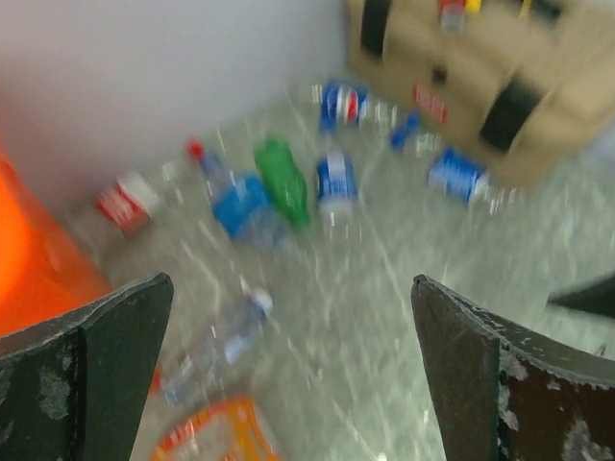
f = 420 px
Measured against the claw, the bottle seen at (219,346) lies left.
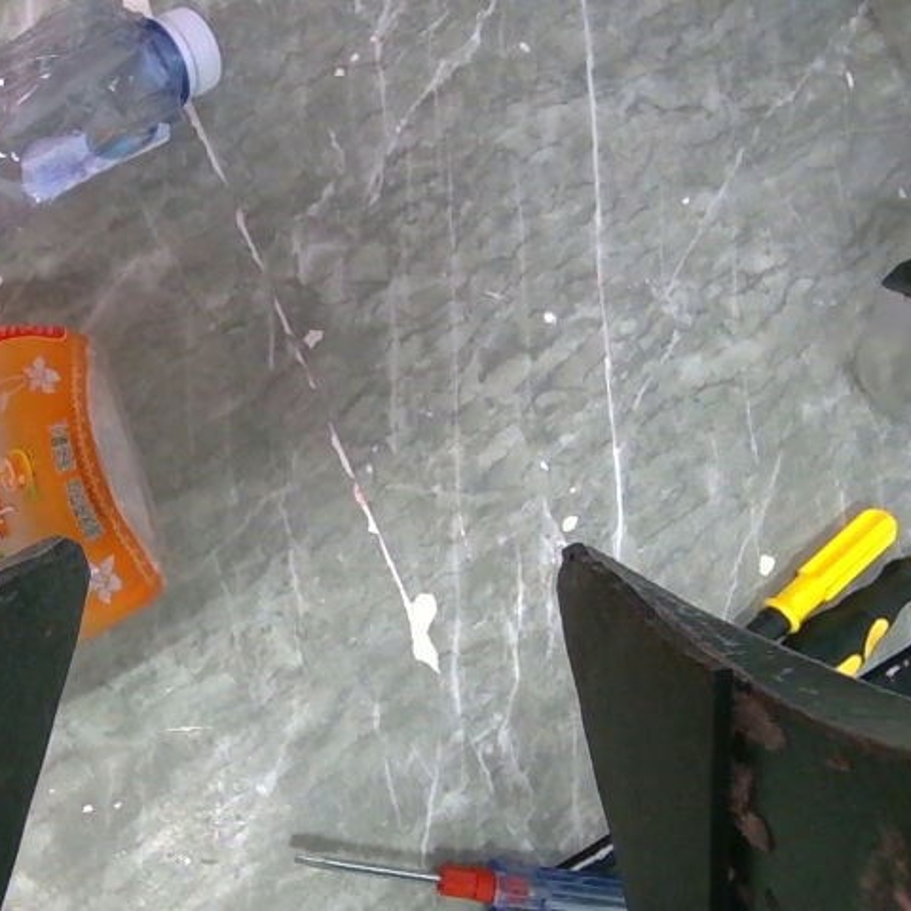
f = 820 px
Measured against the claw, the bottle seen at (67,103) lies left.
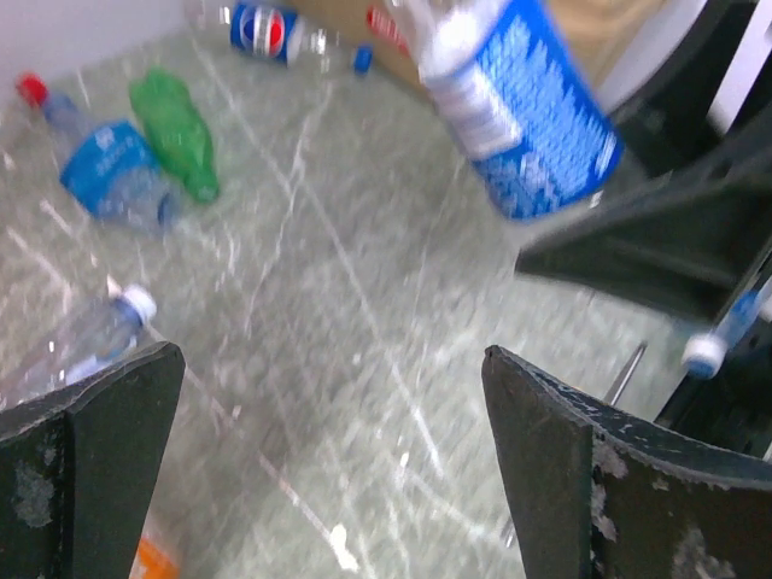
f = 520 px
Measured against the claw, the bottle seen at (113,180) lies left.
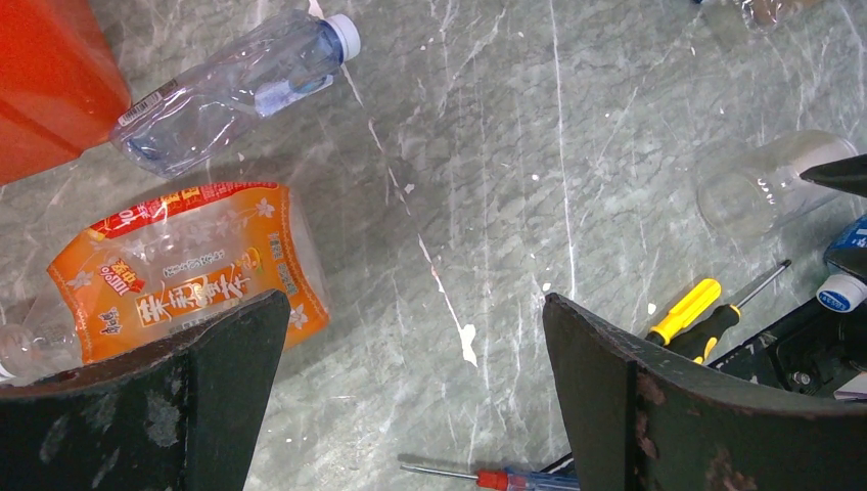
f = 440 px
Measured against the claw, the bottle seen at (278,63) lies left.
